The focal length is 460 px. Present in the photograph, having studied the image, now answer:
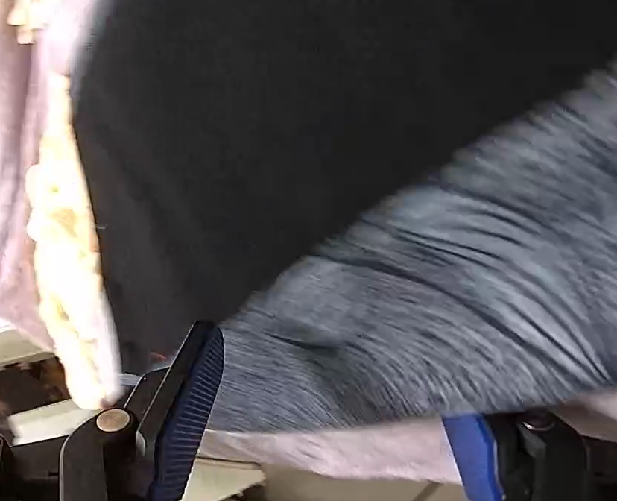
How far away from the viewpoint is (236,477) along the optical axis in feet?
4.907

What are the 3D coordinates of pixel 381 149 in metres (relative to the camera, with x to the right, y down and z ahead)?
(0.015, -0.021, 0.094)

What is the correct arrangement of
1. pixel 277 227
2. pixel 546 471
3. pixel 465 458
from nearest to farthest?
pixel 546 471
pixel 465 458
pixel 277 227

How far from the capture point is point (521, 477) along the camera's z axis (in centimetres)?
6.7

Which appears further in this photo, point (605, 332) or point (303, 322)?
point (303, 322)

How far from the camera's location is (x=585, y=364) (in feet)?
0.228

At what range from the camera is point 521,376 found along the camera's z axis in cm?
8.0

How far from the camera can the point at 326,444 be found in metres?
0.162

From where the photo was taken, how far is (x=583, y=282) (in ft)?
0.223

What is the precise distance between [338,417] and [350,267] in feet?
0.174

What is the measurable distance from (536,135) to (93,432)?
0.315ft

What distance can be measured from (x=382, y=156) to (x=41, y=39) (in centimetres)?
77.2

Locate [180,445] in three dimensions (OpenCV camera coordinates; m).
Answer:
(-0.027, 0.041, 0.087)

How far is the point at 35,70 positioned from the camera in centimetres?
64.6

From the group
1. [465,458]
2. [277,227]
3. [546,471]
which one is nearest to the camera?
[546,471]

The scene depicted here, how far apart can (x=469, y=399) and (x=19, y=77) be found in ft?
2.782

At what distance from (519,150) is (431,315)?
4.0 centimetres

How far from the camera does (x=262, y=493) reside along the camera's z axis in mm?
1574

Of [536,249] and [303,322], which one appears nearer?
[536,249]

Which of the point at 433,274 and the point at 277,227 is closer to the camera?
the point at 433,274

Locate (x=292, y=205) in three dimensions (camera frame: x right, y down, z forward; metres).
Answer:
(-0.004, -0.012, 0.121)

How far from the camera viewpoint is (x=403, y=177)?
0.091m

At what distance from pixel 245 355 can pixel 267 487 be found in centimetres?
163.2
